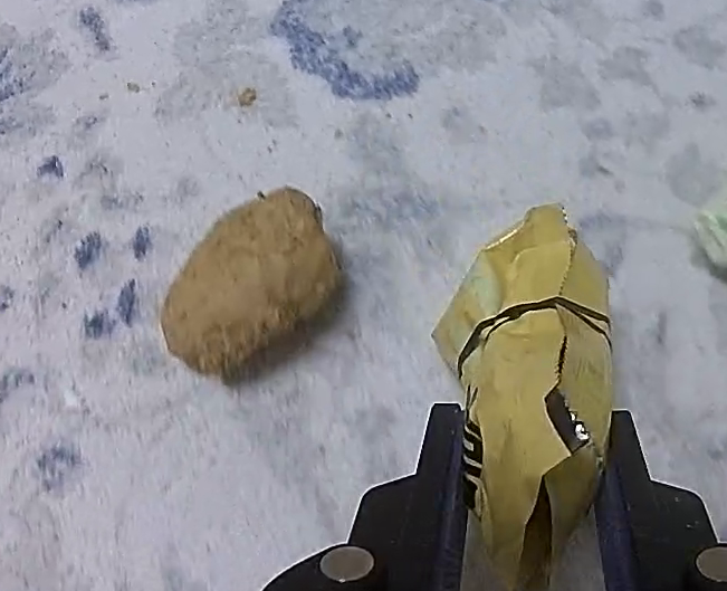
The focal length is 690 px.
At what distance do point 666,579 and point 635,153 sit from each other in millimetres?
131

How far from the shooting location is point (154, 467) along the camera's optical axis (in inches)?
6.14

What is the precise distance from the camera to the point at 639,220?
165 millimetres

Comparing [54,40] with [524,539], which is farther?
[54,40]

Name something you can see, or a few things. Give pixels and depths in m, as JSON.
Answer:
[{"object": "yellow wrapper", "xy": [531, 369], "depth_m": 0.111}]

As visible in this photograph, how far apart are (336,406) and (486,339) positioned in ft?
0.159

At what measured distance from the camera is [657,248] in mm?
162

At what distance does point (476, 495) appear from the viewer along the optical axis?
111mm

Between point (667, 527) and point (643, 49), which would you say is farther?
point (643, 49)

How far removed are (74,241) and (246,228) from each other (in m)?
0.066

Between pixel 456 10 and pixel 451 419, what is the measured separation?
5.48 inches

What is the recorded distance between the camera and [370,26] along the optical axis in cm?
20.2

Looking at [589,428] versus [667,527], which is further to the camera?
[589,428]

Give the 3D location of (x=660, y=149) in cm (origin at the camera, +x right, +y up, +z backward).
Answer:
(8.0, 4.0, -17.3)

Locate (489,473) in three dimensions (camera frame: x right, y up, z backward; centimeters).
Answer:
(1.9, -2.9, -10.8)

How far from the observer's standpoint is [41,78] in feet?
0.694

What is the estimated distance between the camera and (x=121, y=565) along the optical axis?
0.485ft

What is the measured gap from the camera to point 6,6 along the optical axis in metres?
0.232
